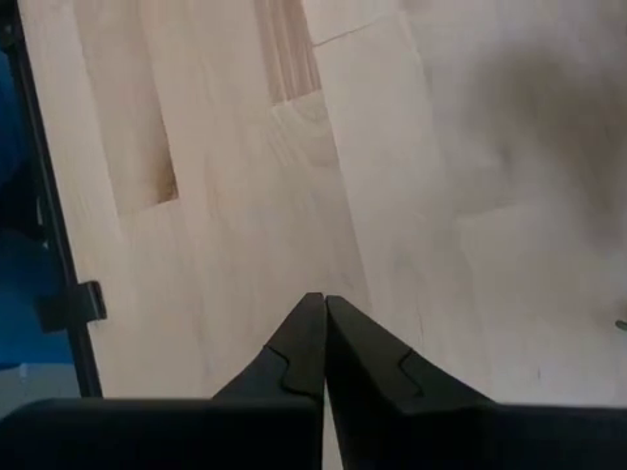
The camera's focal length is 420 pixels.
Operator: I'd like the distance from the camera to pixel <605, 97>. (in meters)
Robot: 0.178 m
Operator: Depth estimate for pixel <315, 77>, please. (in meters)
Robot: 0.212 m
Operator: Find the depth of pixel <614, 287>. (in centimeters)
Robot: 18.1 cm
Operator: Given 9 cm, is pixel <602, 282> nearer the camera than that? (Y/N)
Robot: N
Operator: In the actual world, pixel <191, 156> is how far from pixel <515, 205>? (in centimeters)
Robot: 16.6 cm
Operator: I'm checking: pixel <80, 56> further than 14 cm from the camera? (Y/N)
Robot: Y
